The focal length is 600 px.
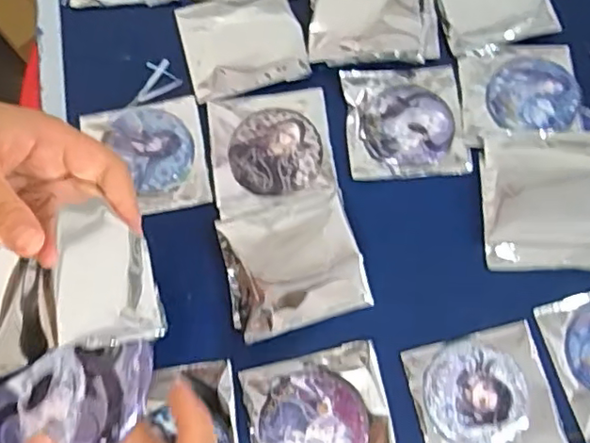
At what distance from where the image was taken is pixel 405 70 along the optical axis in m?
0.496

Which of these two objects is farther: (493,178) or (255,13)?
(255,13)

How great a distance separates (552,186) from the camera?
1.479 ft

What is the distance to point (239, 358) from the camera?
0.431 meters

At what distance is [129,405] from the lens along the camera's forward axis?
234 mm

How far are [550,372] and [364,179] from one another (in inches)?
7.78

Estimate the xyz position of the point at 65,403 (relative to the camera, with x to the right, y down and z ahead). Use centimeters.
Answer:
(-8.9, 7.1, 23.6)

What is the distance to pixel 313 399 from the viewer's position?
413 millimetres

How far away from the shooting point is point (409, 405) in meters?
0.417

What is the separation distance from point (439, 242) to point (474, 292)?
4.6cm

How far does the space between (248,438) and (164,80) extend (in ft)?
0.964

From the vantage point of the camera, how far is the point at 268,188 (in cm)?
46.6

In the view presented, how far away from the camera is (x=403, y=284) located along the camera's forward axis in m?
0.446

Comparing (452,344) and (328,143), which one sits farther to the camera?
(328,143)

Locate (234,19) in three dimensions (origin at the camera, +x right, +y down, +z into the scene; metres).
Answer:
(-0.053, -0.177, 0.525)

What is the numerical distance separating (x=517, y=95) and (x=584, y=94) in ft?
0.192

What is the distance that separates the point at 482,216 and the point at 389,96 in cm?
12.5

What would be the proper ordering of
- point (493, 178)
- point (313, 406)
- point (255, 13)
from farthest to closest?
point (255, 13)
point (493, 178)
point (313, 406)

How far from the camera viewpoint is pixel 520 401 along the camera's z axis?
412 mm

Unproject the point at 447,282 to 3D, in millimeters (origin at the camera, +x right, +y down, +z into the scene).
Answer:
(115, 46, 444)

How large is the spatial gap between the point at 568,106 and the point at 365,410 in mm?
295

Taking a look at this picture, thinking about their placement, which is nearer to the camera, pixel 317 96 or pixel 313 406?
pixel 313 406

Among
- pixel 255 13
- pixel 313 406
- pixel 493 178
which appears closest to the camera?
pixel 313 406
